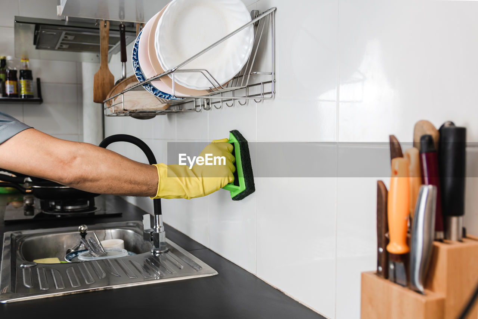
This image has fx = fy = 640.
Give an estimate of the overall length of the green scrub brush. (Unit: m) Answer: roughly 0.13 meters
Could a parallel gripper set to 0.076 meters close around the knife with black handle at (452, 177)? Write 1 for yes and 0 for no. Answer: 1
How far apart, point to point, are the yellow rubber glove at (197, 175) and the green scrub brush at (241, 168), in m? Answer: roughly 0.09 meters
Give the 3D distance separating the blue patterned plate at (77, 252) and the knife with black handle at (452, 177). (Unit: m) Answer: roughly 1.03 meters
